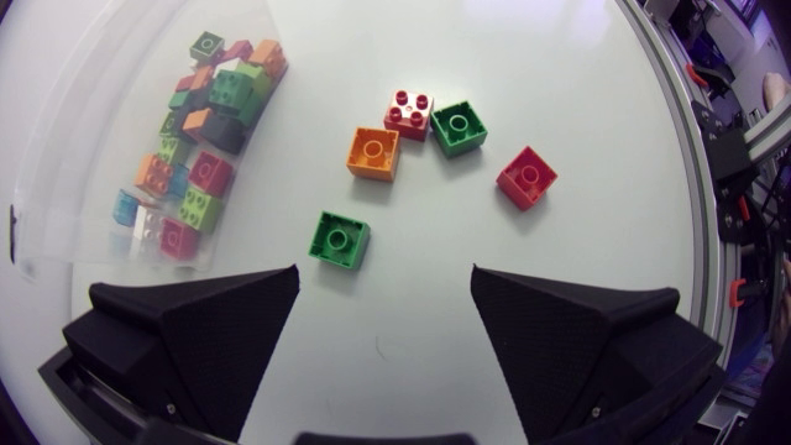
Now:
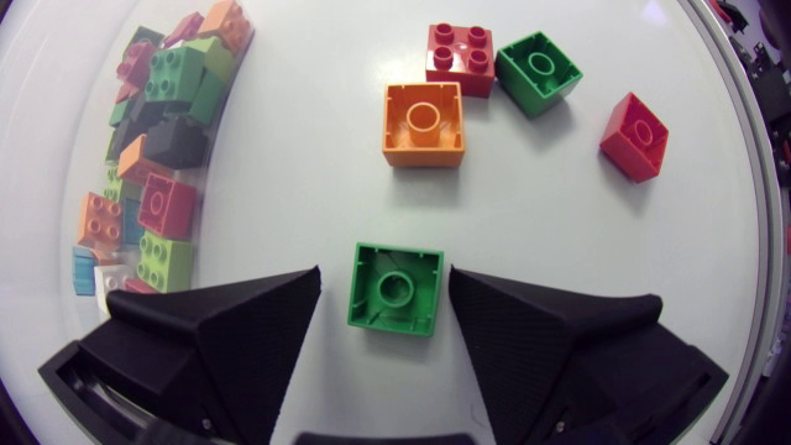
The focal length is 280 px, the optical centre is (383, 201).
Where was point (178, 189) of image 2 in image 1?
[222, 165]
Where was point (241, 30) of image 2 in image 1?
[279, 64]
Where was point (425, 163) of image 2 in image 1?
[372, 176]
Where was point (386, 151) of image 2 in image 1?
[348, 165]
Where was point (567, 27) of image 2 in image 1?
[507, 93]
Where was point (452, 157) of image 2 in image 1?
[387, 175]
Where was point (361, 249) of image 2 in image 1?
[324, 214]
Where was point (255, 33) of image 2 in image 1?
[288, 67]
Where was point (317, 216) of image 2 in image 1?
[305, 197]
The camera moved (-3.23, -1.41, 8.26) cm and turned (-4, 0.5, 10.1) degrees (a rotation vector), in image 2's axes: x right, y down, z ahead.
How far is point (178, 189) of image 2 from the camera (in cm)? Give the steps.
Match in image 1: (222, 165)
Lens distortion: too large to triangulate
Depth by eye: about 12.2 cm
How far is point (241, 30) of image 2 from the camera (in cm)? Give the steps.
Match in image 1: (279, 64)
Lens distortion: too large to triangulate
Depth by eye: about 15.0 cm
